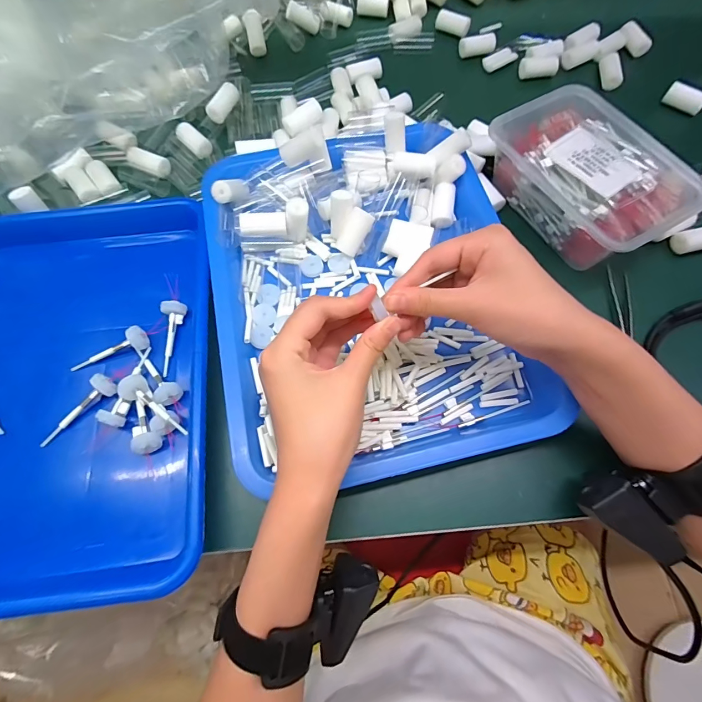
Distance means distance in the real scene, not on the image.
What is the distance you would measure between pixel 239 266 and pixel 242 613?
0.27 m

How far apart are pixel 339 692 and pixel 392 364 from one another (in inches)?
12.89

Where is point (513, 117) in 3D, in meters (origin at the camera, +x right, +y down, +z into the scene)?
(0.154, -0.222, 0.363)

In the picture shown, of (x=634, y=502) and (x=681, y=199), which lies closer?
(x=634, y=502)

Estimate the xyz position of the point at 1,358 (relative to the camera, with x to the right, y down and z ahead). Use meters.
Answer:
(-0.317, 0.007, 0.347)

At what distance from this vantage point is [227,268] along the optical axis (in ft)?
1.11

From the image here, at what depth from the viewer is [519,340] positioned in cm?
23.8

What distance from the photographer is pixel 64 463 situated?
31.2 cm

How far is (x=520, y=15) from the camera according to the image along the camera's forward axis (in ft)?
1.73

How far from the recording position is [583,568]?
471 mm

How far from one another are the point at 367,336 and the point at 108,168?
0.36 metres

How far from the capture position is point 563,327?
8.95 inches

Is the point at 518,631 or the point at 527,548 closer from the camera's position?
the point at 518,631

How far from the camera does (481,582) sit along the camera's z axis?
0.45 m

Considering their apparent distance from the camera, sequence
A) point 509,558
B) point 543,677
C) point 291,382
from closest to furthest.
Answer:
point 291,382, point 543,677, point 509,558

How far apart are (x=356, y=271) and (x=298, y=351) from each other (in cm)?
15.5

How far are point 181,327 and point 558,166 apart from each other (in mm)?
362

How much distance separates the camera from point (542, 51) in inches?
18.48

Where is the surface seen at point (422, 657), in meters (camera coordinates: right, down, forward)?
(0.070, 0.301, 0.376)

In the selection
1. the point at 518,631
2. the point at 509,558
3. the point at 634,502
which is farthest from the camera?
the point at 509,558

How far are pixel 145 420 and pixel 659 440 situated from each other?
35.9 centimetres

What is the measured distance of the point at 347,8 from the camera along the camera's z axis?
500mm
